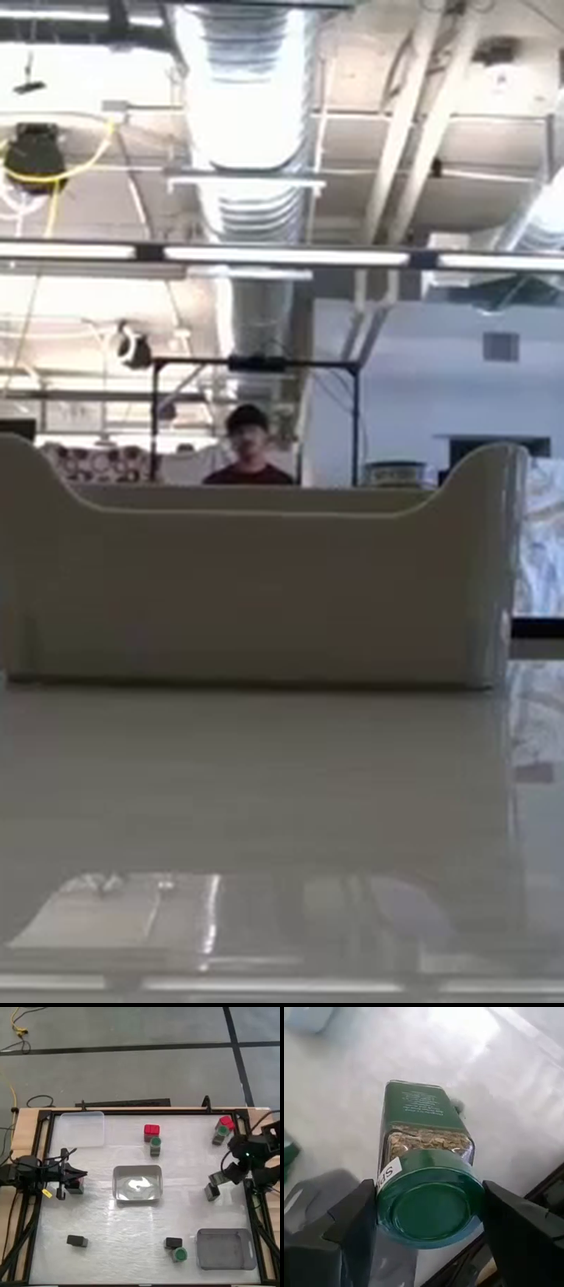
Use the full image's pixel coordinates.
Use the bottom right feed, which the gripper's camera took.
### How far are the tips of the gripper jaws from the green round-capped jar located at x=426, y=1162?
24 mm, roughly.

